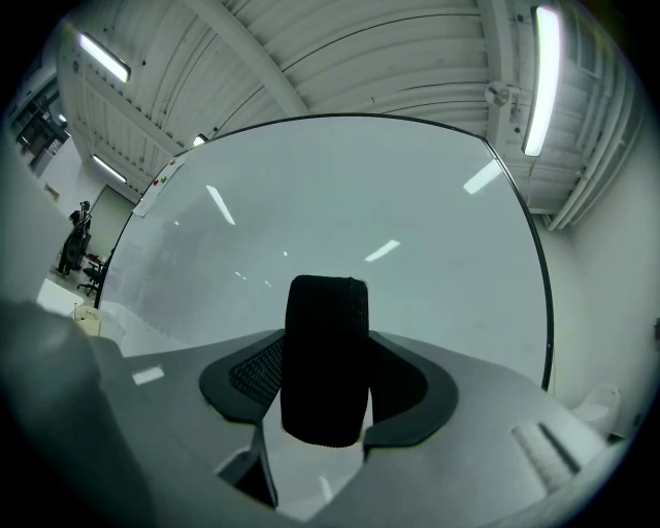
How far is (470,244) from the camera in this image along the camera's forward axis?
14.5cm

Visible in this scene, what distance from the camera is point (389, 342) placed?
74 millimetres

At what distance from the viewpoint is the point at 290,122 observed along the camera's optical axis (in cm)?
29.8

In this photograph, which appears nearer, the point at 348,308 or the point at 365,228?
the point at 348,308

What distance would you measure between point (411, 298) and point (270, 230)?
17.6 cm

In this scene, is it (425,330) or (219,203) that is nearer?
(425,330)

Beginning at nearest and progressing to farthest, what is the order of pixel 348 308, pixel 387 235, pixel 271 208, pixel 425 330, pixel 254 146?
pixel 348 308, pixel 425 330, pixel 387 235, pixel 271 208, pixel 254 146

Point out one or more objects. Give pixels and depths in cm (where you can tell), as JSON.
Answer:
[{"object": "long ceiling light", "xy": [543, 77]}, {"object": "eraser", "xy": [325, 357], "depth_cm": 8.3}]

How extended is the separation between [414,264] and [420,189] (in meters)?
0.109

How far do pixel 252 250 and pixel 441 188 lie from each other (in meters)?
0.265

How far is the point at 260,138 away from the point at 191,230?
0.252 meters

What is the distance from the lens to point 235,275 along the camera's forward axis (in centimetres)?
16.9

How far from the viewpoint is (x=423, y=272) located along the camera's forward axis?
14.4 cm

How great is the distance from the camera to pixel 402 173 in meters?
0.193

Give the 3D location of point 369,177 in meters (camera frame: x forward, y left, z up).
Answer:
(0.196, -0.054, 0.113)

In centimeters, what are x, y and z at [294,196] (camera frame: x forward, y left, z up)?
(20.0, 4.9, 8.6)

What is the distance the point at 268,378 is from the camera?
0.225 feet

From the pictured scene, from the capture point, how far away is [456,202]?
0.547 ft
